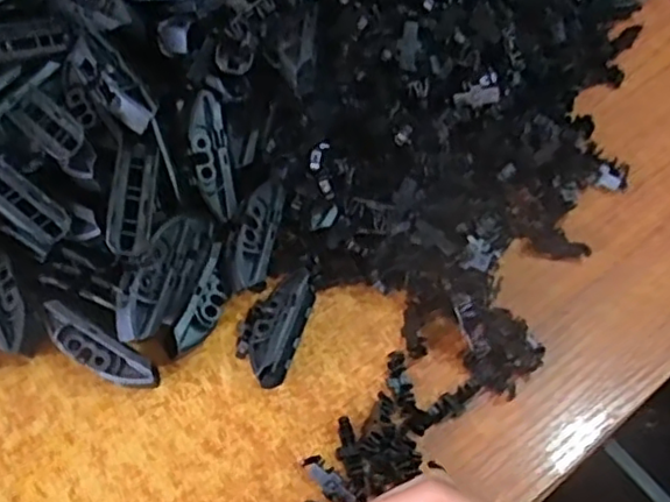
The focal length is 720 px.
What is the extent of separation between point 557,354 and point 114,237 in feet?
0.798

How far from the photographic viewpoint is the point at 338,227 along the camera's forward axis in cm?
41.5

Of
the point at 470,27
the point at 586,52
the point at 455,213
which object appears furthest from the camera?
the point at 586,52

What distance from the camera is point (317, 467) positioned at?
0.333 m

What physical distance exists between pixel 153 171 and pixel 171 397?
0.118 meters

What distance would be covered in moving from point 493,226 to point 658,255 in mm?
106

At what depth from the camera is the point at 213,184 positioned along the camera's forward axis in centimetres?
40.2

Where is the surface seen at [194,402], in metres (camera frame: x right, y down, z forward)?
(-0.072, 0.078, 0.358)

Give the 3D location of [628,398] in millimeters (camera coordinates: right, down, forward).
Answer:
(154, 79, 388)

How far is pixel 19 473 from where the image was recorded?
322 mm

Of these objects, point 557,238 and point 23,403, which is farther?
point 557,238

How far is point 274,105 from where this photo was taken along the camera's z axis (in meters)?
0.429

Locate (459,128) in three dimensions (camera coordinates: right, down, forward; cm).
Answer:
(7.3, -7.2, 44.9)

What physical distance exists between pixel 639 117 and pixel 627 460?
329 millimetres

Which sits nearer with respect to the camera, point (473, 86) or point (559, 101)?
point (473, 86)

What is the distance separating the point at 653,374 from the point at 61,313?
316 mm

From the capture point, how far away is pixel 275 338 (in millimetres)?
364

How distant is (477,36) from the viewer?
480 millimetres

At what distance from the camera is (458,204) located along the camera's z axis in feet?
1.398

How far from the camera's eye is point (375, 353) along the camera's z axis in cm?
38.8

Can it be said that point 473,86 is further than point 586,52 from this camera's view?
No

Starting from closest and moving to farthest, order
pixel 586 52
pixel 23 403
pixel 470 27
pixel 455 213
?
pixel 23 403 → pixel 455 213 → pixel 470 27 → pixel 586 52

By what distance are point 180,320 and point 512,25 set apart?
304mm
